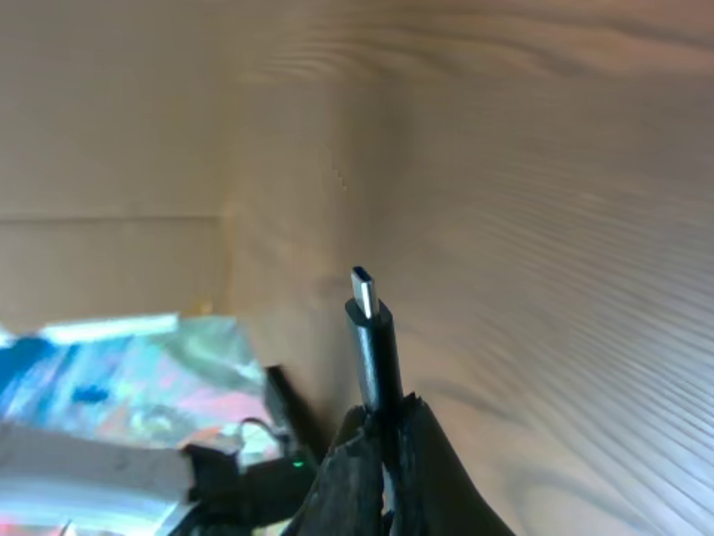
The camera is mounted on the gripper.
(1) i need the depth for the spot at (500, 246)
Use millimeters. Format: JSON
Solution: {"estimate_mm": 269}
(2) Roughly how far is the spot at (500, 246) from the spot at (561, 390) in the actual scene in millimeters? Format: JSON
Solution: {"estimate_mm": 83}
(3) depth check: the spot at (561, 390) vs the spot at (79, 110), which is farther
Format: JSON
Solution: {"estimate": "spot at (79, 110)"}
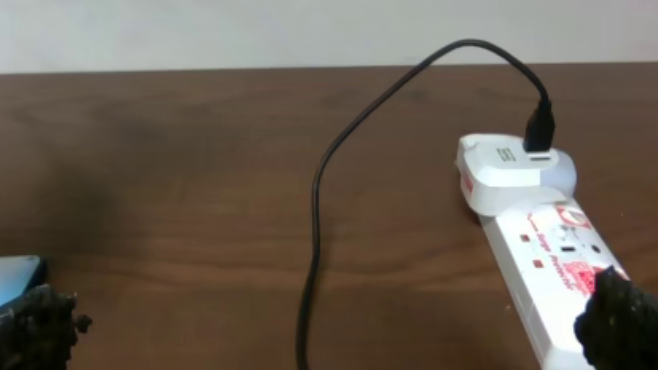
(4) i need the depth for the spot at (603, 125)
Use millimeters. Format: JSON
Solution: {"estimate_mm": 478}
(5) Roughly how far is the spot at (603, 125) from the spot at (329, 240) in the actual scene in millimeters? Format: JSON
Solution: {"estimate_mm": 293}
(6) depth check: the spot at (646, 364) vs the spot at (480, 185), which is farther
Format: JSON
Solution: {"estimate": "spot at (480, 185)"}
